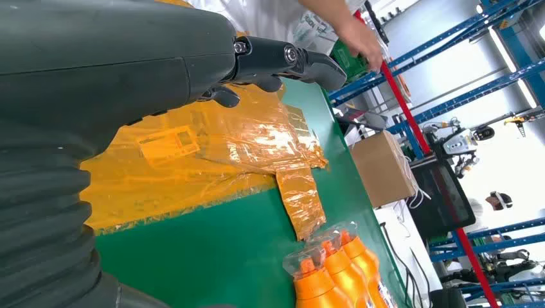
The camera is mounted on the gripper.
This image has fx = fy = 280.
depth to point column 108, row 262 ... 0.214 m
